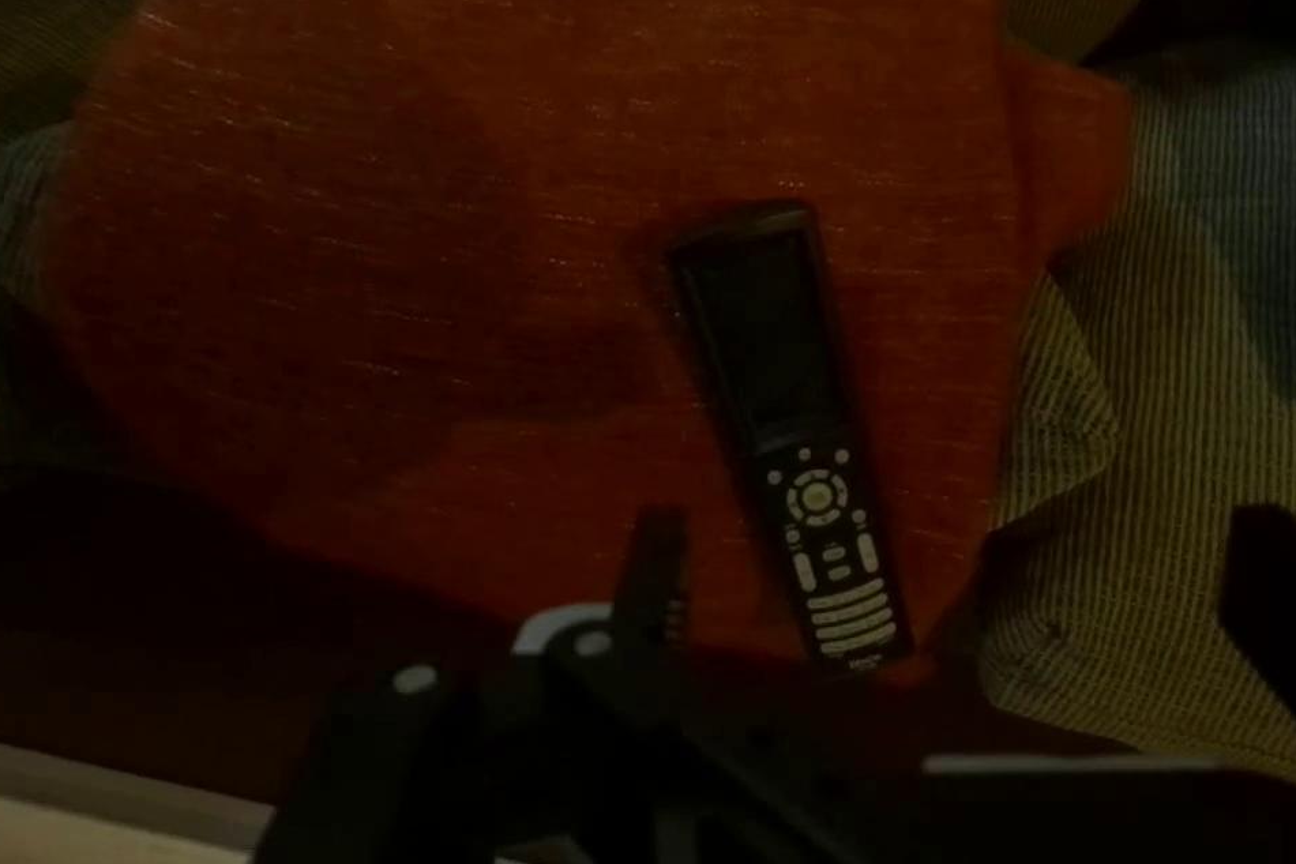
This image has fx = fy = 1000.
Q1. How broad is the remote controller? Tell me briefly.
A1. Just about 5.3 centimeters.

Q2. Compute the depth of the remote controller in camera coordinates. Tell me briefly.
A2. Depth: 41.2 centimeters.

